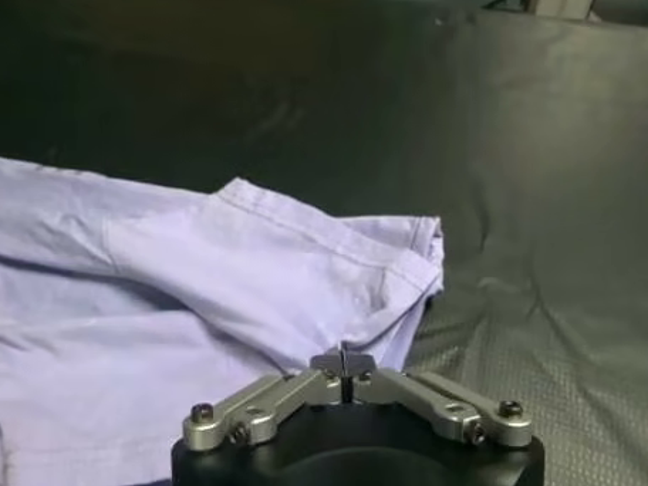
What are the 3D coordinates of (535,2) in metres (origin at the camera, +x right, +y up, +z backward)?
(0.524, 0.597, -1.166)

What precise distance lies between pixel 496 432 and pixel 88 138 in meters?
0.382

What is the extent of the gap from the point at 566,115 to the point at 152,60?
1.287 feet

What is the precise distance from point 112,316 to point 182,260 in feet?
0.163

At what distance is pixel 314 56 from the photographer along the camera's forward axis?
463mm

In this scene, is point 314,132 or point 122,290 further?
point 314,132

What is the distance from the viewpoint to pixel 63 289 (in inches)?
10.86

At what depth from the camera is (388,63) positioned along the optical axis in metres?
0.448

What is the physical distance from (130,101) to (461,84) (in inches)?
11.81

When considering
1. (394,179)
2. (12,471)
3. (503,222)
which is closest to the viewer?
(12,471)

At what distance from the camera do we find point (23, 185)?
32.5cm

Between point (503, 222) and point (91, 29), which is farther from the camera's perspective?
point (91, 29)

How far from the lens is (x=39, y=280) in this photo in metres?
0.279

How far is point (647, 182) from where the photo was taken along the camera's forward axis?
32.6 centimetres

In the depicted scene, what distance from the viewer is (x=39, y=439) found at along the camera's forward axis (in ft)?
0.774

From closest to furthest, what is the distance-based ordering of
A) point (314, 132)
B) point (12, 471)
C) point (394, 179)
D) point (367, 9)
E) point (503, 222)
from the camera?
point (12, 471) → point (503, 222) → point (394, 179) → point (314, 132) → point (367, 9)

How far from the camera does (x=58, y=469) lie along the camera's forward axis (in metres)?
0.230

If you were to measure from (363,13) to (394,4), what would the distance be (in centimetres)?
4.0

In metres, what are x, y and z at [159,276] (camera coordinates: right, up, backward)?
(-0.094, -0.019, -0.266)

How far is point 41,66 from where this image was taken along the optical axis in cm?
48.1

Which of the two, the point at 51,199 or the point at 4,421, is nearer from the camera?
the point at 4,421

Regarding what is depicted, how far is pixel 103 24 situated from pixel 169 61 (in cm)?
13.9

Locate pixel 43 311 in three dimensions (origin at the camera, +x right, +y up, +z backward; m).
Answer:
(-0.164, -0.040, -0.269)
